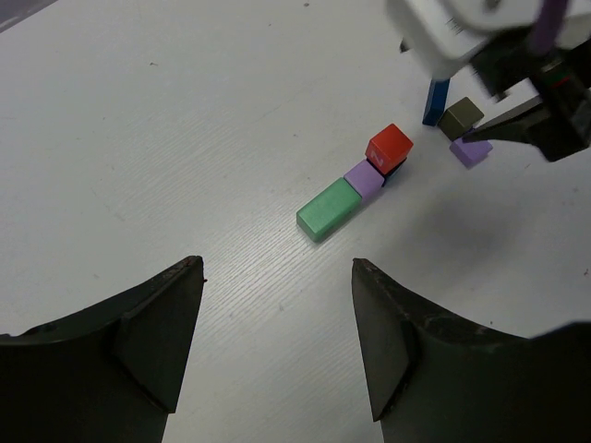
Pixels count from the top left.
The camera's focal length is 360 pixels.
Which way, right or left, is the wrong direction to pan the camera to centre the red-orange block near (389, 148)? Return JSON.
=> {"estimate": "left"}
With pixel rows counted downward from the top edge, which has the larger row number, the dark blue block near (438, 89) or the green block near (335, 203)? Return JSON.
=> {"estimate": "the green block"}
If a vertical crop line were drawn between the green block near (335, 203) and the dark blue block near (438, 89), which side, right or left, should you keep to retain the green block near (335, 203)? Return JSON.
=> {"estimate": "left"}
